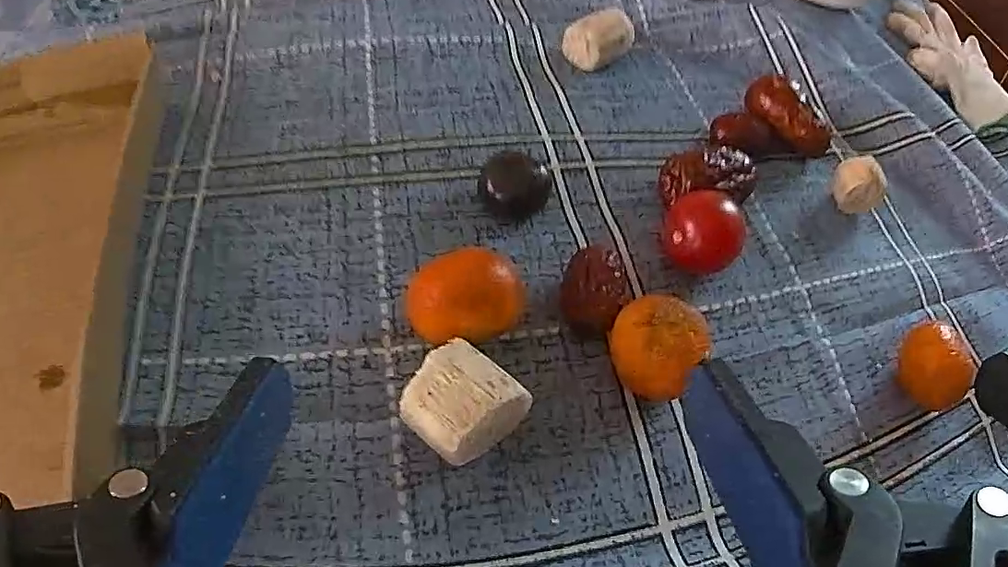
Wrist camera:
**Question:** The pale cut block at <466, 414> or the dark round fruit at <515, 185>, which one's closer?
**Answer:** It's the pale cut block.

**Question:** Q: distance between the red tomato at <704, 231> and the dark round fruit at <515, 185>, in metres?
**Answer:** Straight line: 0.067 m.

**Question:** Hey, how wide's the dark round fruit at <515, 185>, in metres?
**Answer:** Approximately 0.026 m.

